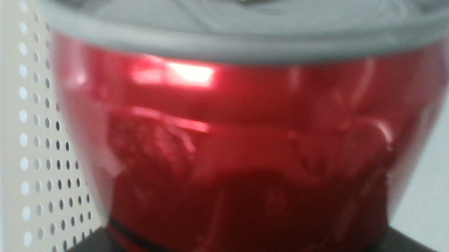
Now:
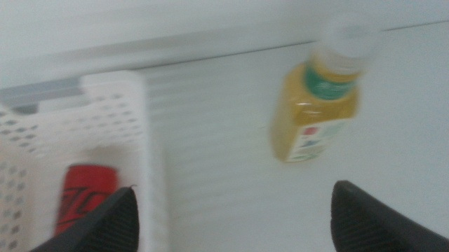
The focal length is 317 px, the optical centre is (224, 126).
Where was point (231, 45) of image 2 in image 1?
out of view
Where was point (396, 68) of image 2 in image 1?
out of view
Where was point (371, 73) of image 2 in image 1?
out of view
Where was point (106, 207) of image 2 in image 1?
on the gripper
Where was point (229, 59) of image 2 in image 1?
out of view
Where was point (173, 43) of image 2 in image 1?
out of view
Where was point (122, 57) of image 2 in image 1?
out of view
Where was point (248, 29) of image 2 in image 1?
out of view
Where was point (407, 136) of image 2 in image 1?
out of view
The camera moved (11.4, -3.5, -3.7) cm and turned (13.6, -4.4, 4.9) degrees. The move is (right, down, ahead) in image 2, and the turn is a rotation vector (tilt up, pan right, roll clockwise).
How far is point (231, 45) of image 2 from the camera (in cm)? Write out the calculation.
In image 1: out of view, so can't triangulate
Estimated depth ≈ 44.3 cm
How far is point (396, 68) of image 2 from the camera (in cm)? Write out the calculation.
In image 1: out of view, so can't triangulate
Estimated depth ≈ 43.7 cm
